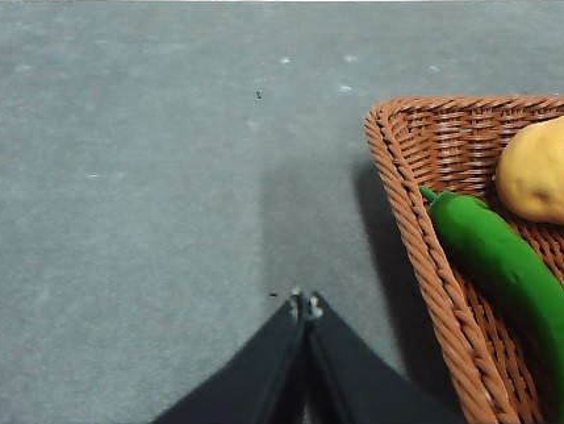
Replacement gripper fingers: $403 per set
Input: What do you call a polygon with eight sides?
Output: A polygon with eight sides is called an octagon.
Input: Please tell me whether the wicker basket at (400, 158) or the point at (112, 177) is farther from the camera.
Output: I think the point at (112, 177).
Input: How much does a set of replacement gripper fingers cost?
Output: $403 per set
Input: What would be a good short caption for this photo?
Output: Gripper beside a basket of produce
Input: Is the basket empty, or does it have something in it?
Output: It has things in it.
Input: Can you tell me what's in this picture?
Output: A brown wicker basket holding a long green pepper and a rounded yellow item sits on a plain grey surface, with dark gripper fingers showing at the bottom.
